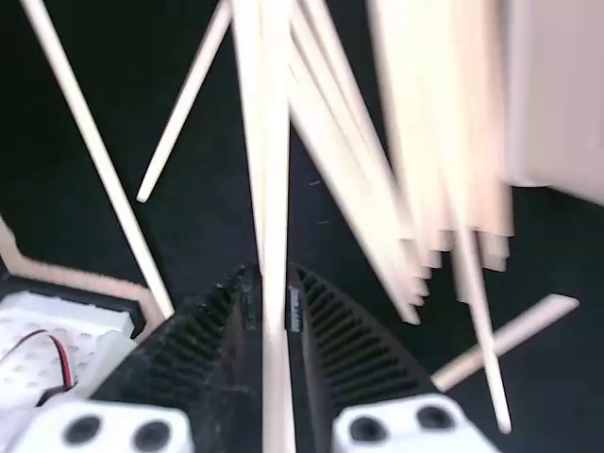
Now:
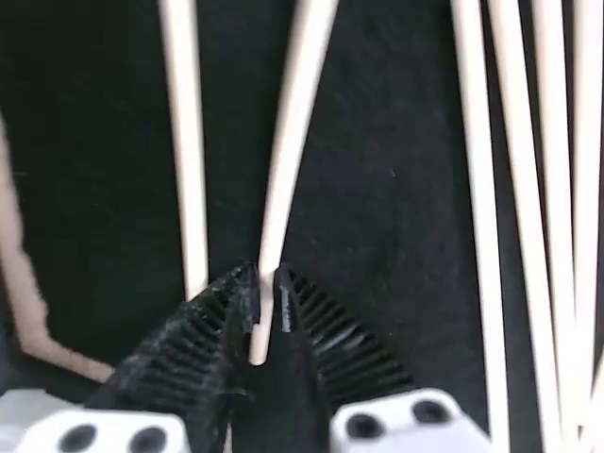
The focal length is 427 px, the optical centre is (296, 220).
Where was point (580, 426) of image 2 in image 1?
[399, 241]
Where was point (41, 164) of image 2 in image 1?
out of view
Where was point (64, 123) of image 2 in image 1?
out of view
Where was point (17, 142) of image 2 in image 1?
out of view
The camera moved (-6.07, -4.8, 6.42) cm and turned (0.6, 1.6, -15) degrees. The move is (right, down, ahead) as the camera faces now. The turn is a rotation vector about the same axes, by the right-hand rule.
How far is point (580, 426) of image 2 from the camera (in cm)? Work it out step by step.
In image 1: (399, 241)
Lens distortion: small
With the camera's turn undone = (399, 241) rotated by (-0.6, -1.6, 15) degrees = (377, 270)
Shift in x = 377 - 580 = -203 px
Pixels from centre = 377 - 296 = 81 px
Depth = (focal length * move right - pixels from centre * move ahead) / shift = (427 * (-6.07) - 81 * 6.42) / (-203) = (-2591.89 - 520.02) / (-203) = -3111.91 / (-203) = 15.3 cm
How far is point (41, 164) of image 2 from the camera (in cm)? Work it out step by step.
In image 1: out of view, so can't triangulate
Depth by eye: about 10.8 cm
